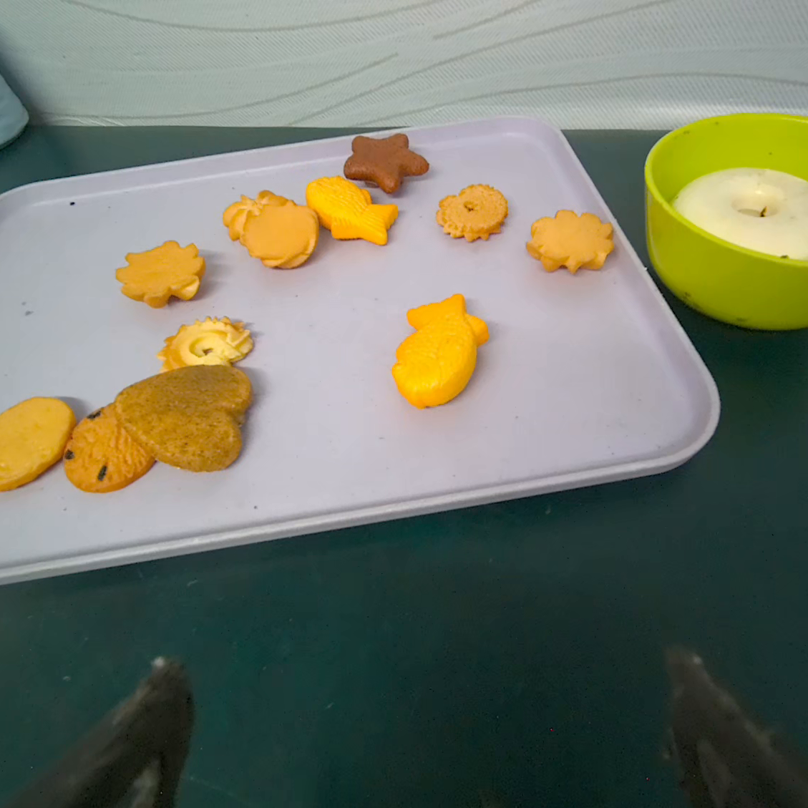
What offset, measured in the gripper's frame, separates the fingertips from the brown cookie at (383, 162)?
3.1 centimeters left, then 8.7 centimeters up, then 28.2 centimeters forward

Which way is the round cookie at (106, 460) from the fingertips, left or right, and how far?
13.3 centimeters left

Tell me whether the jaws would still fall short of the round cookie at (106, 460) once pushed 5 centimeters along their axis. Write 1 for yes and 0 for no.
1

